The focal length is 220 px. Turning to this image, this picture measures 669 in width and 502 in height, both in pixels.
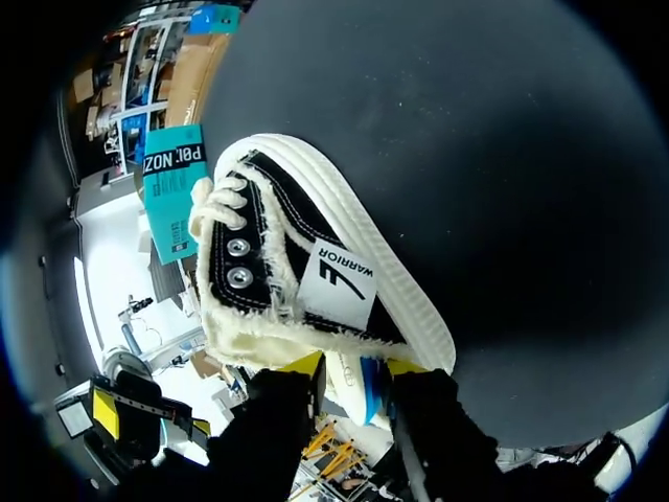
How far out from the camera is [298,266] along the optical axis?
0.353 ft

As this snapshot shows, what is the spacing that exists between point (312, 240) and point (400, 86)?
0.351 ft

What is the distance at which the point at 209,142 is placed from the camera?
336 mm

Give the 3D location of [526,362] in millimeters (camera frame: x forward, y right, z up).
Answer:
(92, 109, -59)

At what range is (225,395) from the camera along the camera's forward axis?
2215 mm

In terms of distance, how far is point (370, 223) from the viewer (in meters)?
0.134

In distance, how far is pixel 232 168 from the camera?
13.1cm

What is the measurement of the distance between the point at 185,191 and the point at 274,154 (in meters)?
0.340

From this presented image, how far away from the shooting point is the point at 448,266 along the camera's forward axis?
0.115m

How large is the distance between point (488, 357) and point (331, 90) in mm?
215

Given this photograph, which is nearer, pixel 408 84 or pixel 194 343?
pixel 408 84

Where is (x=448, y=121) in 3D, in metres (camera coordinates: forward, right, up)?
(0.087, 0.052, 0.075)

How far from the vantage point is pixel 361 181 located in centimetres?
13.7

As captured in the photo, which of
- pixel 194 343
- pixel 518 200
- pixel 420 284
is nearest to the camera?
pixel 518 200

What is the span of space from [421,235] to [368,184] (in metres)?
0.048

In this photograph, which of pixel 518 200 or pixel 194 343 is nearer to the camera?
pixel 518 200

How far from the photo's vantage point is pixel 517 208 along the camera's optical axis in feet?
0.261

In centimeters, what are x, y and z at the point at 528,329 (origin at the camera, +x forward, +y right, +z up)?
(8.9, 10.1, -3.6)

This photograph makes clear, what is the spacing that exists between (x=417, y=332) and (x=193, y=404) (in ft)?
11.083

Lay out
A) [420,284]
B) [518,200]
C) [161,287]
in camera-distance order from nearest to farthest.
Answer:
[518,200] < [420,284] < [161,287]

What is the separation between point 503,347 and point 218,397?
3.234 m

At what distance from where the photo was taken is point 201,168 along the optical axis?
0.351 meters

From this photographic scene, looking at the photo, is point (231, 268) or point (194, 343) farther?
point (194, 343)
